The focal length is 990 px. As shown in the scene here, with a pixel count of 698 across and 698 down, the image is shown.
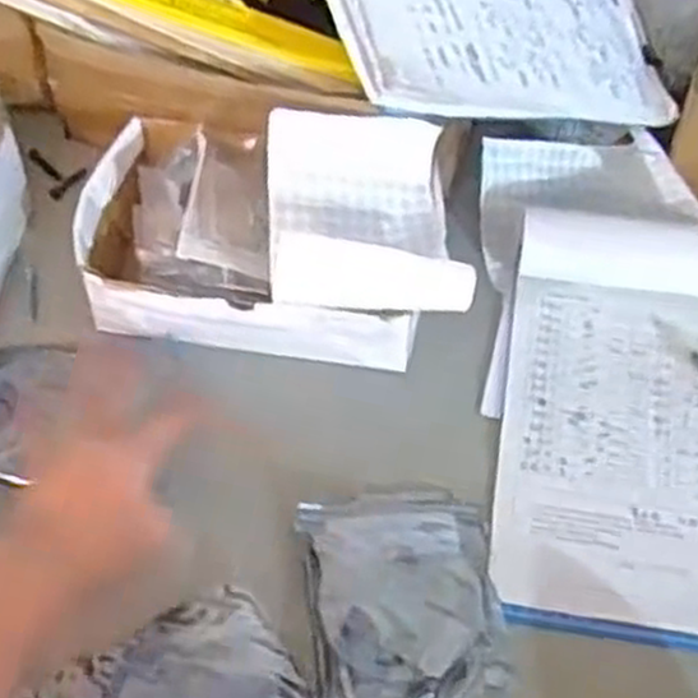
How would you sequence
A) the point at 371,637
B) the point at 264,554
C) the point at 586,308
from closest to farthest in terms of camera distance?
1. the point at 371,637
2. the point at 264,554
3. the point at 586,308

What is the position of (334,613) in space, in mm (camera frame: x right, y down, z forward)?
(-8, 162, 595)

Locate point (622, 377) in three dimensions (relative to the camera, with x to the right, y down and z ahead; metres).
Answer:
(0.199, 0.021, 0.715)

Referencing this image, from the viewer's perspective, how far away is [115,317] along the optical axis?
2.372ft

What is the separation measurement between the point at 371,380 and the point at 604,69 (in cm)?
30.3

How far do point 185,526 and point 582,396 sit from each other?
0.293 meters

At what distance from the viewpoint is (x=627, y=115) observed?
0.770m

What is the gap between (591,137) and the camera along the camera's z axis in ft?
2.785

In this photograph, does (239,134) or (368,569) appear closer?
(368,569)

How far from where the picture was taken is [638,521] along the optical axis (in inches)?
25.64

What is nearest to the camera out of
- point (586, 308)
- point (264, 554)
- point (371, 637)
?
point (371, 637)

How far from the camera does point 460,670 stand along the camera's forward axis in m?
0.574

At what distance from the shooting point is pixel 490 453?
0.679m

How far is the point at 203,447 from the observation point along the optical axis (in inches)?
26.65

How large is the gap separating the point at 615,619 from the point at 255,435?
0.884 ft

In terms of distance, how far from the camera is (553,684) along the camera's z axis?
1.889ft

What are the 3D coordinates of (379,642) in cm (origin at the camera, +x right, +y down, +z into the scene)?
(1.9, 17.7, 58.4)

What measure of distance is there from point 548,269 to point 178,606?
1.227ft

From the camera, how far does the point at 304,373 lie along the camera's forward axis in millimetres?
718

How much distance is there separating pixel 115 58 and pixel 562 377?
41.1 cm

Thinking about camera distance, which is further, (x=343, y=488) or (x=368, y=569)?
(x=343, y=488)

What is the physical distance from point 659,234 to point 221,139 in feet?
1.135
